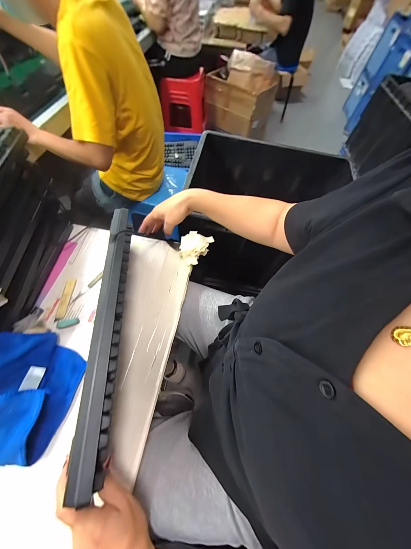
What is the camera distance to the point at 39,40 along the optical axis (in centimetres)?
64.2

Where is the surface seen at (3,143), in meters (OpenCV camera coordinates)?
(-0.411, -0.266, 0.399)

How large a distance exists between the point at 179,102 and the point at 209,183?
1.236m

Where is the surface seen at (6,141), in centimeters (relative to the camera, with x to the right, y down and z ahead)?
(-41.2, -27.5, 40.8)

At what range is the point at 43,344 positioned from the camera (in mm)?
371

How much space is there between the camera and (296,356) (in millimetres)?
172

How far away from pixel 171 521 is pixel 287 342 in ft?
1.309

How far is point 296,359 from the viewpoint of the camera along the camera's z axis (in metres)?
0.171

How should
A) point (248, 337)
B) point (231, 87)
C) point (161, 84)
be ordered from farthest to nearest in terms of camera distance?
point (231, 87), point (161, 84), point (248, 337)

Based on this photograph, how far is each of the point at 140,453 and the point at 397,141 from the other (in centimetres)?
161.2

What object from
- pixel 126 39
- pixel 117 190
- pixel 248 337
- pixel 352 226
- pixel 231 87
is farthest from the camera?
pixel 231 87

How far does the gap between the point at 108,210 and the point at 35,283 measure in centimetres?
57.7

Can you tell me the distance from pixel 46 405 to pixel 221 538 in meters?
0.374

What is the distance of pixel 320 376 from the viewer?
154 mm

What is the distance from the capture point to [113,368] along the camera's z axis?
287mm

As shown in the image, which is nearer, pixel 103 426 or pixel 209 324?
pixel 103 426

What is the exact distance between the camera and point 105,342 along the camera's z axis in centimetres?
28.7

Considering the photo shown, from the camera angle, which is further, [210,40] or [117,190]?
[210,40]

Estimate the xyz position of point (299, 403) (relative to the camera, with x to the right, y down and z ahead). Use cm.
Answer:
(7.6, 10.6, 16.4)

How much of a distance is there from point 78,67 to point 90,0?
0.171m

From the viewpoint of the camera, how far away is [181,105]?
64.43 inches

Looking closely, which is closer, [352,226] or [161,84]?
[352,226]

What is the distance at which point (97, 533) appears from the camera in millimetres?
224
